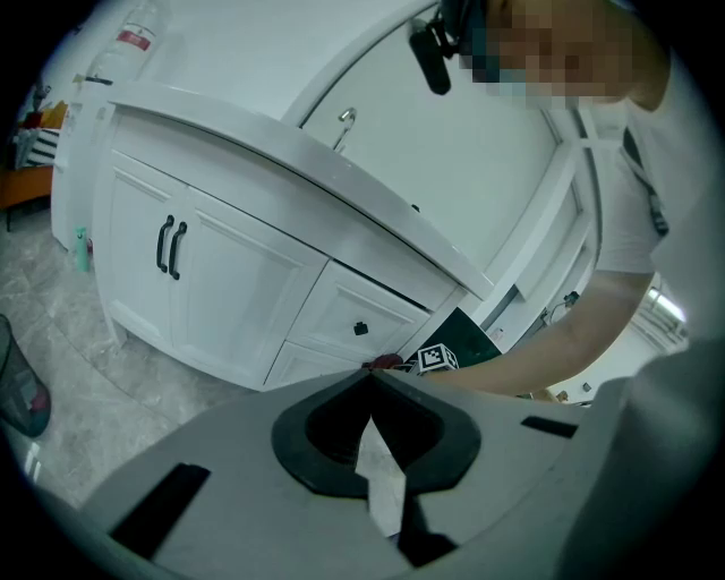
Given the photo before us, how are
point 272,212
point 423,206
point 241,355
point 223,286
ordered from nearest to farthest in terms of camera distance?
1. point 272,212
2. point 223,286
3. point 241,355
4. point 423,206

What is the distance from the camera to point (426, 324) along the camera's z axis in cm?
41.9

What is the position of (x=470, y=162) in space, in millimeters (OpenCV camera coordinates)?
(618, -731, 776)

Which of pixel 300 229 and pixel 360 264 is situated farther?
pixel 360 264

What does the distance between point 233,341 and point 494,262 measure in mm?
1524

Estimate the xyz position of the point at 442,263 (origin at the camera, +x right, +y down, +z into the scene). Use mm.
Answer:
(139, -43, 291)

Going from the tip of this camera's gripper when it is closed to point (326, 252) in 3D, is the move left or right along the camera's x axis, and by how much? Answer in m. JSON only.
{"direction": "left", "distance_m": 0.073}

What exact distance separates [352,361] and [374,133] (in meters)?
0.97

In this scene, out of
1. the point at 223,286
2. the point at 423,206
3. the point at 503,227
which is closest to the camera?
the point at 223,286

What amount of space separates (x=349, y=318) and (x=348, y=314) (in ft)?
0.04

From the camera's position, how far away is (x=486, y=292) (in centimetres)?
35.0

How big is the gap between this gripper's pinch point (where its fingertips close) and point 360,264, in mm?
219

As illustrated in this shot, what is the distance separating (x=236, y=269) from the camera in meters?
0.26

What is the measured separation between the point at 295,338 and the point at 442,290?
0.35 meters

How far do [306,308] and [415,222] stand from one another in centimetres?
25.4

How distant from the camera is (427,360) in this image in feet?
1.20

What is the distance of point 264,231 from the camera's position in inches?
9.73

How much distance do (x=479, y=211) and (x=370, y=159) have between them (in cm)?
74.7

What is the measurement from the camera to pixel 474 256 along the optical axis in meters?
1.07

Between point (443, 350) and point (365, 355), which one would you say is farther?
point (365, 355)

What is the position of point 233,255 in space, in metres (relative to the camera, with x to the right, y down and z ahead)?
(-0.227, -0.055, 0.253)

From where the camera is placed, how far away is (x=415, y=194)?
2.700ft

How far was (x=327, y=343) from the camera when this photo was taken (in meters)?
0.39

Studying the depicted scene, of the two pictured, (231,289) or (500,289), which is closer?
(231,289)

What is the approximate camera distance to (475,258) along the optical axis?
1.08 metres

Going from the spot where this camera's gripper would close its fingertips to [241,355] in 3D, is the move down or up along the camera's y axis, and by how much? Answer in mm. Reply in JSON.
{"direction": "down", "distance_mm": 115}

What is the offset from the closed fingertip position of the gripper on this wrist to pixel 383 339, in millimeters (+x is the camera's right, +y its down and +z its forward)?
(38, 78, 308)
